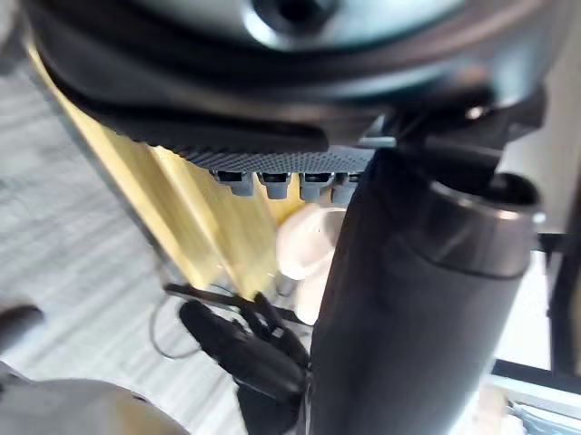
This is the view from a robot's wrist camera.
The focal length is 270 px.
Do you think point <367, 113> or point <278, 375> is closer to the camera? -> Point <367, 113>
I want to know how far point <324, 330> is from the camera. -> Approx. 7.1 cm
Distance from camera to point <338, 397>: does it exceed 20 cm? -> Nope
Which is at a greater distance from the camera, point <134, 49> or point <213, 222>? -> Point <213, 222>
Estimate depth: point <218, 165>. -> Approx. 7.7 cm
